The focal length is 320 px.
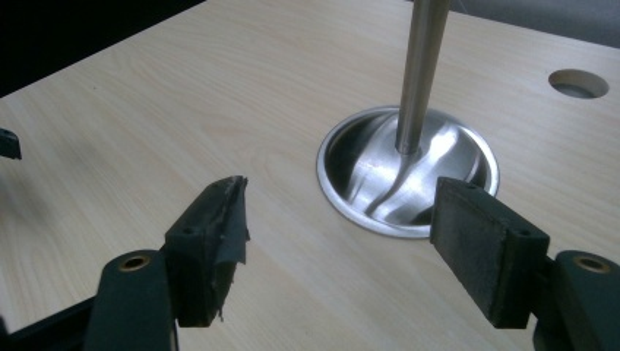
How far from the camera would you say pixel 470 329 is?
0.19m

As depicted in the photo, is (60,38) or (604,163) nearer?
(604,163)

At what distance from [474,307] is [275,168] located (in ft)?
0.59

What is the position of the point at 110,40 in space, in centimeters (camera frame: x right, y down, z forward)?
(-48.1, -32.6, 76.2)

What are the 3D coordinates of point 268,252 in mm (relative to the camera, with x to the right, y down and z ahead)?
(-30, 57, 233)

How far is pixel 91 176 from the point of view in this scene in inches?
11.96

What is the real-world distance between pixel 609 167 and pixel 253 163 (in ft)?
0.94

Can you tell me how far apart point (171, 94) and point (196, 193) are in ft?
0.52

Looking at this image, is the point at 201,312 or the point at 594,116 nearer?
the point at 201,312

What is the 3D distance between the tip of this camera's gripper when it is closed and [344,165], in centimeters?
15.8

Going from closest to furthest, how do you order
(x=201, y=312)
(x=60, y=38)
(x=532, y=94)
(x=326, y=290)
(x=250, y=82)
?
(x=201, y=312)
(x=326, y=290)
(x=532, y=94)
(x=250, y=82)
(x=60, y=38)

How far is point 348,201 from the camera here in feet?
0.81

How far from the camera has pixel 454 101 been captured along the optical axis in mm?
312

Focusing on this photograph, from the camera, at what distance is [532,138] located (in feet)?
0.89

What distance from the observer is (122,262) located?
2.56 inches

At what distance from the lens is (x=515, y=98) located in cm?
30.5

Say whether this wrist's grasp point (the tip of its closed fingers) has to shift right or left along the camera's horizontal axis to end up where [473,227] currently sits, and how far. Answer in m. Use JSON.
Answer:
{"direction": "right", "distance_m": 0.033}

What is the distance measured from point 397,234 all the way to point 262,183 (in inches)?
4.67

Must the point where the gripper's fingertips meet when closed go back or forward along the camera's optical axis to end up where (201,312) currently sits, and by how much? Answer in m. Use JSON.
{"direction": "back", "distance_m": 0.042}

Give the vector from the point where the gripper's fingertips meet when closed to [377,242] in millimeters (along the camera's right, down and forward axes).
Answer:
(40, 42, 116)

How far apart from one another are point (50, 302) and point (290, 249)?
17.8 cm

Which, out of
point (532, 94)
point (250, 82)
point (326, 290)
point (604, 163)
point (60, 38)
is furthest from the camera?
point (60, 38)

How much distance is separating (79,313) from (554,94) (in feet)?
1.26

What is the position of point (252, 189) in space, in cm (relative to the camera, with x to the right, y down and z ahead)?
(-4.9, 1.2, 27.2)

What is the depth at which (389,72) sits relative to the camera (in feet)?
1.15

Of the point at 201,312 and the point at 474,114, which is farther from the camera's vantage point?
the point at 474,114

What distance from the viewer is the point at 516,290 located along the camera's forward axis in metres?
0.07
